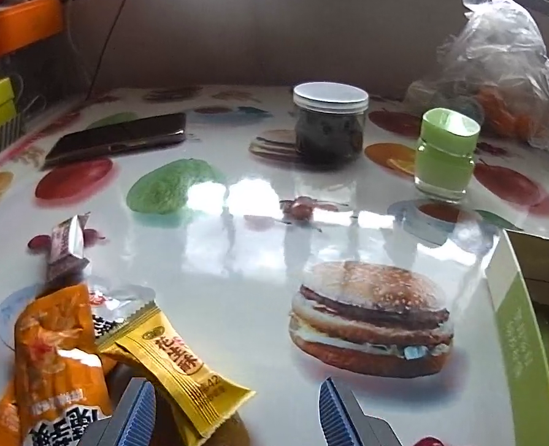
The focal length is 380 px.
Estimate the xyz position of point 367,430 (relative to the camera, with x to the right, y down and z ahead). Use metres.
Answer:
(0.024, 0.050, 0.082)

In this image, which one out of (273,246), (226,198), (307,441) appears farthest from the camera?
(226,198)

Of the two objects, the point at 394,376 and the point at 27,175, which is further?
the point at 27,175

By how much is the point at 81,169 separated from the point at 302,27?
0.396 meters

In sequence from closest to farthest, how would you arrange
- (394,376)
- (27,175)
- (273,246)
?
(394,376) < (273,246) < (27,175)

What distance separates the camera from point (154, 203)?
0.293m

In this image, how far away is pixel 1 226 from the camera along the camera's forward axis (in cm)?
27.8

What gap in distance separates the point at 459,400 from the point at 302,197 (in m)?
0.188

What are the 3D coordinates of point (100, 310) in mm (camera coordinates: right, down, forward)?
(-98, 47, 192)

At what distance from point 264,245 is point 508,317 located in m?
0.160

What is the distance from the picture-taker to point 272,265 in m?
0.233

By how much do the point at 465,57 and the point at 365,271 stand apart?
0.346 metres

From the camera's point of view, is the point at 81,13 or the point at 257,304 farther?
the point at 81,13

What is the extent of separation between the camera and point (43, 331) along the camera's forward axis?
0.167 metres

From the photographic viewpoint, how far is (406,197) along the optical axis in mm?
301

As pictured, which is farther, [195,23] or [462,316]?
[195,23]

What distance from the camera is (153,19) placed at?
55.1 cm

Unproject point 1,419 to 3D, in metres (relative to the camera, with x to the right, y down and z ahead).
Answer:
(-0.137, 0.094, 0.134)

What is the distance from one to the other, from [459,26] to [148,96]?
19.55 inches

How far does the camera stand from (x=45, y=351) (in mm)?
156

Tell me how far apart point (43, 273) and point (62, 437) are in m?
0.137

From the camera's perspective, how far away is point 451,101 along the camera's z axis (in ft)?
1.444

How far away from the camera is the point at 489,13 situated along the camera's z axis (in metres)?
0.352
